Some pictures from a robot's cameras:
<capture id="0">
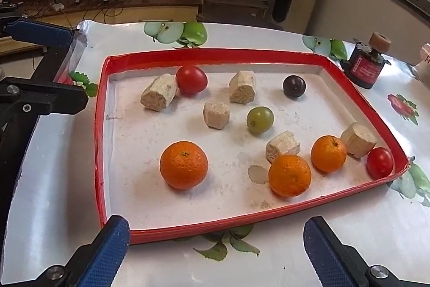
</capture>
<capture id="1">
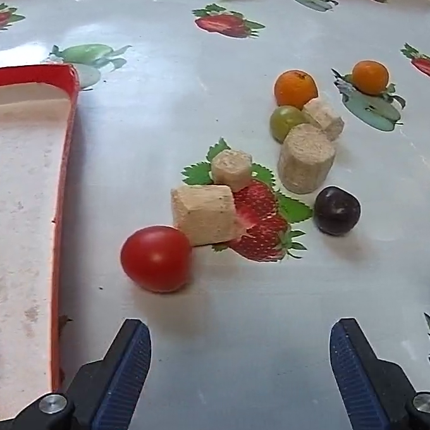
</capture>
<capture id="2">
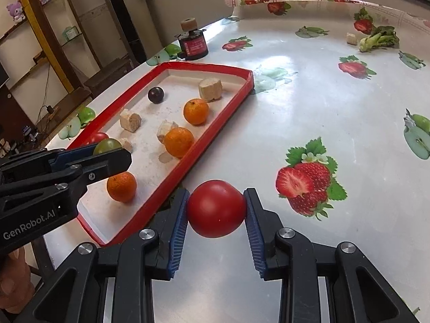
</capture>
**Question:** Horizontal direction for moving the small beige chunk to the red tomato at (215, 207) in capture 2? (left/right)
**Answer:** Right.

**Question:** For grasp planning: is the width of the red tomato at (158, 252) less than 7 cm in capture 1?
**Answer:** Yep.

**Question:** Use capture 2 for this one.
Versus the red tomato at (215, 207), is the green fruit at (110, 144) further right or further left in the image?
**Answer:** Left.

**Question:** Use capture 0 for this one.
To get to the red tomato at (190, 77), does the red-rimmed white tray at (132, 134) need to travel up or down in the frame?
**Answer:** Up.

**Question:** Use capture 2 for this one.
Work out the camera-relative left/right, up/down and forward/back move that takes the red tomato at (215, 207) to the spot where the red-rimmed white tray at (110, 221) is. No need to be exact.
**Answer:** Left: 12 cm / down: 6 cm / forward: 11 cm.

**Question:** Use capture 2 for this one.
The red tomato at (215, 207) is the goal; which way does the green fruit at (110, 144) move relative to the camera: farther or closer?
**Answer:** Closer.

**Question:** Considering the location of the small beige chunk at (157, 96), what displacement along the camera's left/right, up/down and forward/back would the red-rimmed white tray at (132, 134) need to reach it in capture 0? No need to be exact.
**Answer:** Right: 2 cm / up: 4 cm / forward: 1 cm.

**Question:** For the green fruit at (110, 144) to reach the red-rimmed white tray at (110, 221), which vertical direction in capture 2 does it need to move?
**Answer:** Down.

